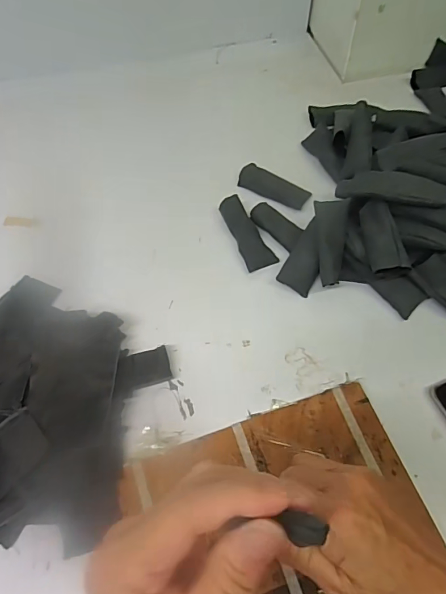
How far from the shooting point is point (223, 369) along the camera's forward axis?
1.450 ft

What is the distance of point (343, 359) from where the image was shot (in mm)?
444

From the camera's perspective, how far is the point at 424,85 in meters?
0.664

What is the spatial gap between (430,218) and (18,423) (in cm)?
47.0

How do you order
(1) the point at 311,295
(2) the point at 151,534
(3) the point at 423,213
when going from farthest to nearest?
(1) the point at 311,295
(3) the point at 423,213
(2) the point at 151,534

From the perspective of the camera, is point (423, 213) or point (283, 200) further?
point (283, 200)

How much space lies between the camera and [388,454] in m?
0.383

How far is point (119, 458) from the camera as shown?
0.382 metres

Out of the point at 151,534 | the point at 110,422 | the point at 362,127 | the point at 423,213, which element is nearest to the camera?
the point at 151,534

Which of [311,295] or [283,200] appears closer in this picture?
[311,295]

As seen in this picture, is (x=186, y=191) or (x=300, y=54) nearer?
(x=186, y=191)

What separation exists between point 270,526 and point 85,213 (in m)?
0.508

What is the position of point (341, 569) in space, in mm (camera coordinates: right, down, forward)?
(59, 136, 201)

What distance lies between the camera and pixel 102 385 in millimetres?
404

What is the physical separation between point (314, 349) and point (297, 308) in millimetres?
54

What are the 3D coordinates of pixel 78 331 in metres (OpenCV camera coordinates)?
(-0.153, 0.036, 0.425)

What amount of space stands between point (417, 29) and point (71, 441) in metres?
0.793

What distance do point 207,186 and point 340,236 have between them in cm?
21.1

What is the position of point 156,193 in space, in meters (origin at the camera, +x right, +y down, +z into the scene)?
(-0.095, -0.148, 0.575)

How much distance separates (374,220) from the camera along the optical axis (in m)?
0.455

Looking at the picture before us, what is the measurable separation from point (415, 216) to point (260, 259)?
0.180 meters

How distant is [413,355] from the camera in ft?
1.469

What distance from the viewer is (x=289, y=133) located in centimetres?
62.3
